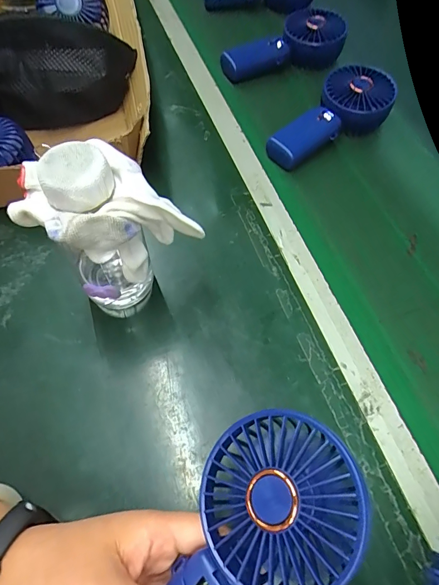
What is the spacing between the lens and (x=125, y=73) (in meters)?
0.48

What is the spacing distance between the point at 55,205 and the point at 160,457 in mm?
196

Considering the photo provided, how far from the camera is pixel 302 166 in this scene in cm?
45.6

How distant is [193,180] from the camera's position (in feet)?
1.38

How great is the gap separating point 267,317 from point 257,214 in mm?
118

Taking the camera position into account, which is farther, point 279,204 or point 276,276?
point 279,204

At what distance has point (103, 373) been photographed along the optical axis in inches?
12.96

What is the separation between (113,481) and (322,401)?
173 mm

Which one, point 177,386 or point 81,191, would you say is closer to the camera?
point 81,191

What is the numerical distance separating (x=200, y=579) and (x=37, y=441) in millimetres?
164

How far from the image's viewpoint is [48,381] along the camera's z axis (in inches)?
12.55

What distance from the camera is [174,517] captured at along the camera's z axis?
22.6 centimetres

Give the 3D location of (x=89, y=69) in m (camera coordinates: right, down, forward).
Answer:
(-0.147, -0.252, 0.433)

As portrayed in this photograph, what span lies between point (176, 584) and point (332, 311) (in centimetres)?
24.3

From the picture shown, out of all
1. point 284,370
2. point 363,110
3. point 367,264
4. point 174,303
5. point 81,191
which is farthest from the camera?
point 363,110

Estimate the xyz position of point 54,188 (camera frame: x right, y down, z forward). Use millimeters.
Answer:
(-98, -62, 228)

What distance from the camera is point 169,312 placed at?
360mm

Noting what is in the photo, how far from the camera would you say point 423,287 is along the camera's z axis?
38.5 centimetres

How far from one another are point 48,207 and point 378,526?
31.4 cm

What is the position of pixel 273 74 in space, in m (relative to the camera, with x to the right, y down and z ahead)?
(0.077, -0.308, 0.541)

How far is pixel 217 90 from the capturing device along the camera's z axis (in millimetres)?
511

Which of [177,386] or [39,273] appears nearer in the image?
[177,386]

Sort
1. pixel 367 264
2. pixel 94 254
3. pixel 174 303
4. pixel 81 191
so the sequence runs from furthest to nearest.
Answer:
pixel 367 264 → pixel 174 303 → pixel 94 254 → pixel 81 191
